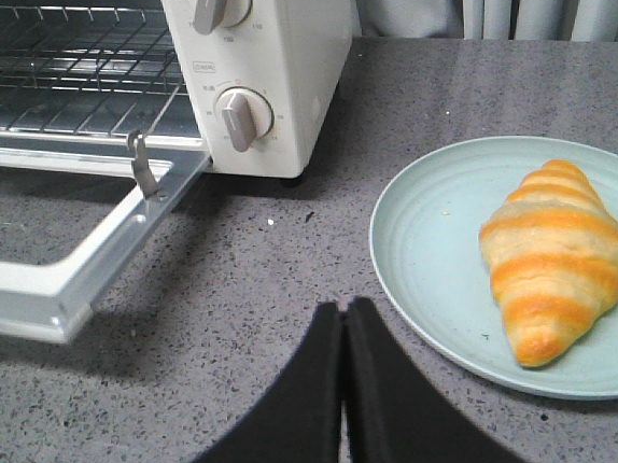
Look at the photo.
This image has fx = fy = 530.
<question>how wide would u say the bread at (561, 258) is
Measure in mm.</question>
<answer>77</answer>
